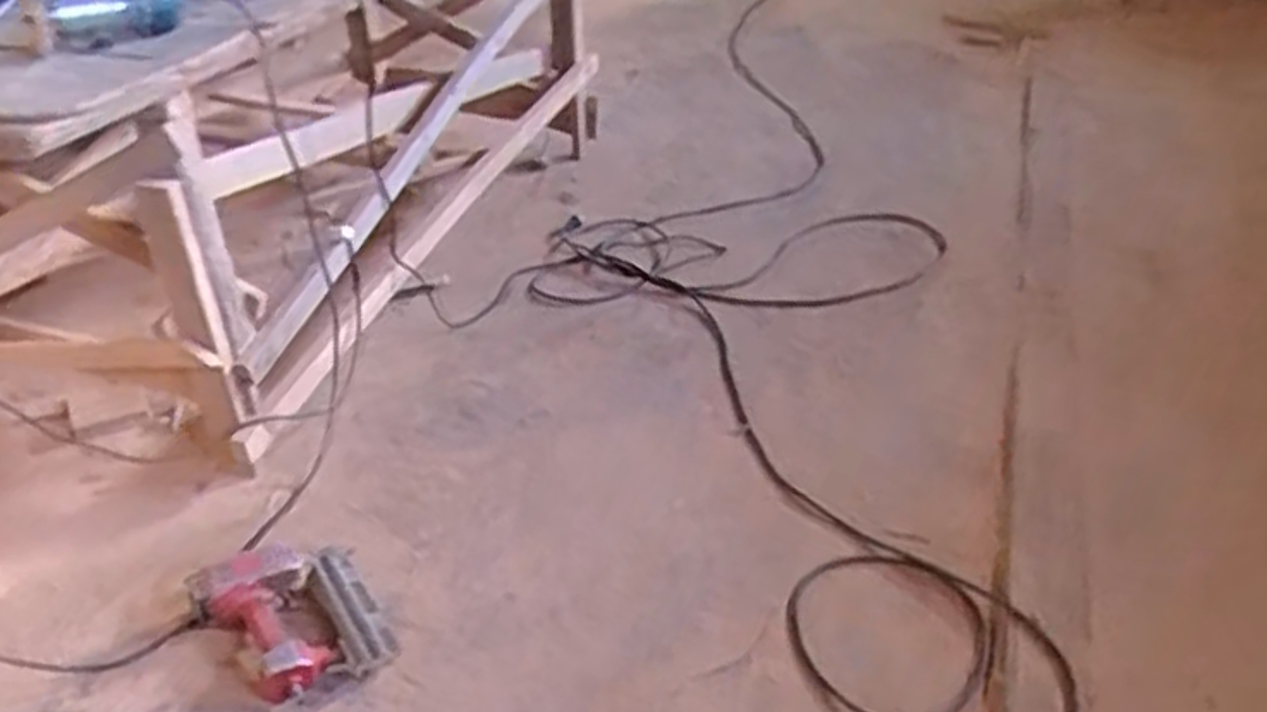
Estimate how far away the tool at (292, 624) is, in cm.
148.3
